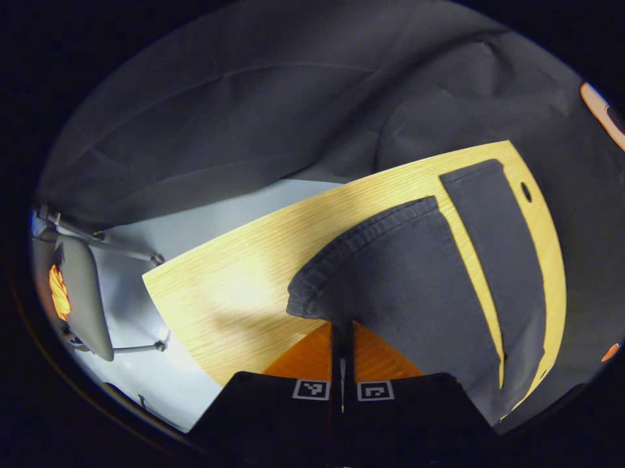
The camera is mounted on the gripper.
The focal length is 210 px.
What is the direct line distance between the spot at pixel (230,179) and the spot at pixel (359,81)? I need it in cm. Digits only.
60.1

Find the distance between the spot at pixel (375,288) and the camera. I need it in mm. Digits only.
163

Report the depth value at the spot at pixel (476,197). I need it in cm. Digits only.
21.3

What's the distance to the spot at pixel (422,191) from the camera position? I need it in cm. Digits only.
19.7

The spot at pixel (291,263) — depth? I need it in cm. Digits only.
16.3

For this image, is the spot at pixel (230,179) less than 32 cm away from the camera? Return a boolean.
false

